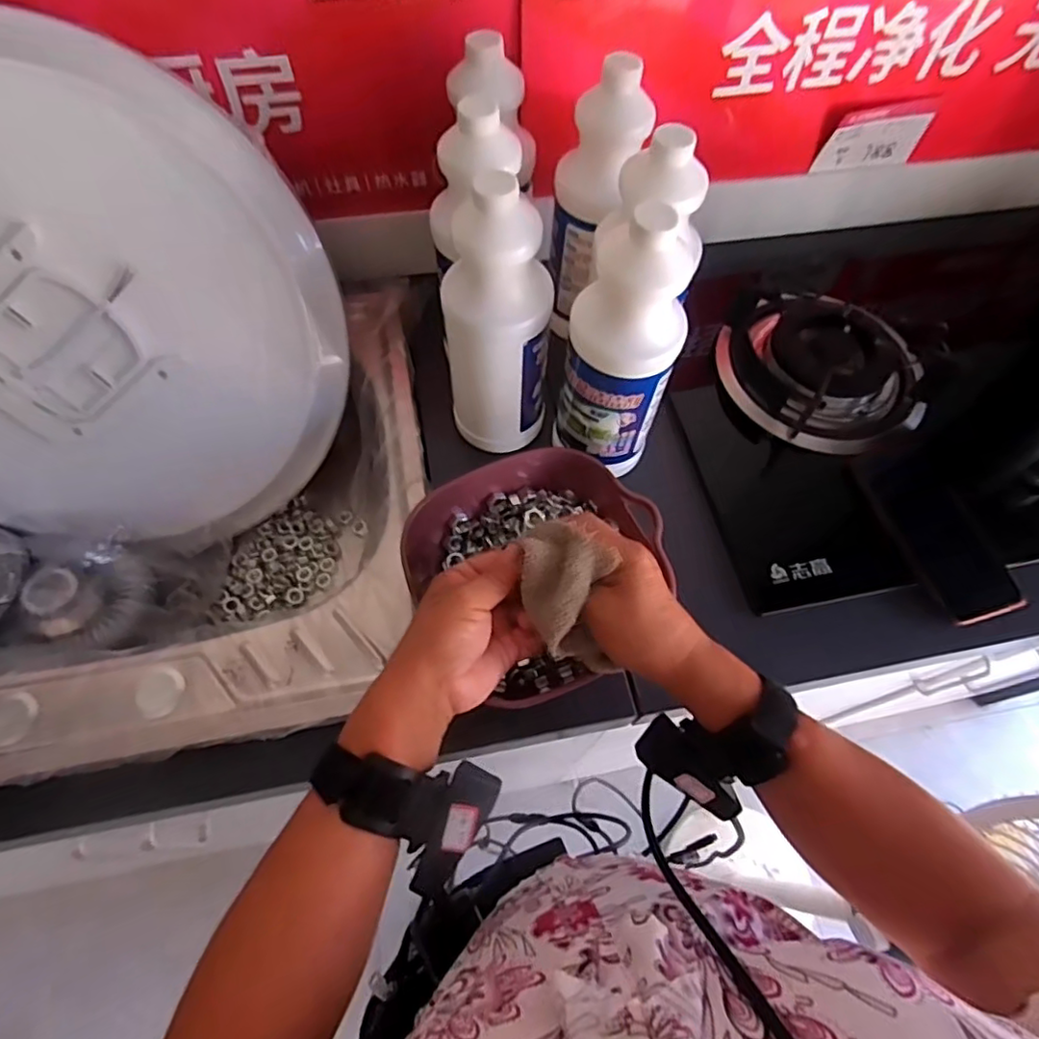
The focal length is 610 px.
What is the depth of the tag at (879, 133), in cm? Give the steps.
Edge pixels: (809, 172), (935, 104)
True size ≈ 15.5 cm
Size in pixels = √((935 − 809)² + (172 − 104)²) = 143 px
Depth = focal length × true size ÷ size in pixels = 610 × 15.5 ÷ 143 = 66.1 cm
